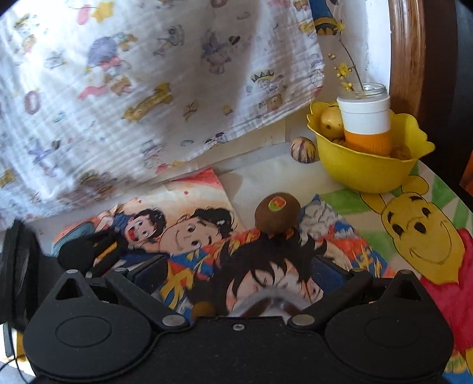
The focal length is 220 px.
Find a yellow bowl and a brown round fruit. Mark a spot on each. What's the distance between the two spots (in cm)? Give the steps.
Yellow bowl: pixel (363, 172), depth: about 27.3 cm
Brown round fruit: pixel (276, 214), depth: about 27.1 cm
Offset in the image plane: about 14.0 cm
Depth offset = 27.3 - 27.1 = 0.2 cm
Distance = sqrt(offset in the image plane^2 + depth offset^2) = sqrt(14.0^2 + 0.2^2) = 14.0 cm
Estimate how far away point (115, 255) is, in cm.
21.0
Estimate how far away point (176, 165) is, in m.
0.35
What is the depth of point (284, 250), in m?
0.28
